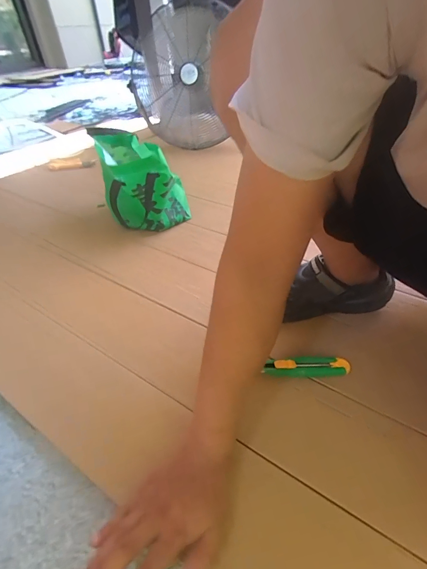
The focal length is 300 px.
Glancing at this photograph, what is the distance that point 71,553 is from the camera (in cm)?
36.9

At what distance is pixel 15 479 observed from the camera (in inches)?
16.82

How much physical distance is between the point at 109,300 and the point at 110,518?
0.392m

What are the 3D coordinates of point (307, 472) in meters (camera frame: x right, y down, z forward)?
(0.129, 0.258, 0.416)

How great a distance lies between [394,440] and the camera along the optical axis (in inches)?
17.24

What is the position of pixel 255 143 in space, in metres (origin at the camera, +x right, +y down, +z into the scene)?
(0.030, -0.102, 0.219)

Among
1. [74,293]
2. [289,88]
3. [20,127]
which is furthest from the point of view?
[20,127]

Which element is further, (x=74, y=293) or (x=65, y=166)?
(x=65, y=166)

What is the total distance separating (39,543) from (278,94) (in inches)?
21.59

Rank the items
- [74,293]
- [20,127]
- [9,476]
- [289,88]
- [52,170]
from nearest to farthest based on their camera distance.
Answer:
[289,88] → [9,476] → [74,293] → [52,170] → [20,127]

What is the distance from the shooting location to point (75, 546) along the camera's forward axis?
0.374m

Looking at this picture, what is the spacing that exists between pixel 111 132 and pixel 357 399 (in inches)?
34.58

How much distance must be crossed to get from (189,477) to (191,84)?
1.398 m

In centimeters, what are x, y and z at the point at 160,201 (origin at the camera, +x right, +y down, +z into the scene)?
(-14.0, -22.0, 80.3)

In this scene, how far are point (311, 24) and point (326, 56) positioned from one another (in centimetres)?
1.9

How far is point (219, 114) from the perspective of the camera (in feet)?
1.117

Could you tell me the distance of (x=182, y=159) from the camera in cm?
123.8

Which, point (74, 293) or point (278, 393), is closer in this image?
point (278, 393)

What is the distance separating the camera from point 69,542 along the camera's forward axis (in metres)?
0.377

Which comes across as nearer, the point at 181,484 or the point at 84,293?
the point at 181,484

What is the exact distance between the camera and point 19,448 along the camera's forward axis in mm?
458

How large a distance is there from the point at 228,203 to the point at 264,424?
0.731m

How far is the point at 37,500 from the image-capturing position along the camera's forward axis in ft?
1.343
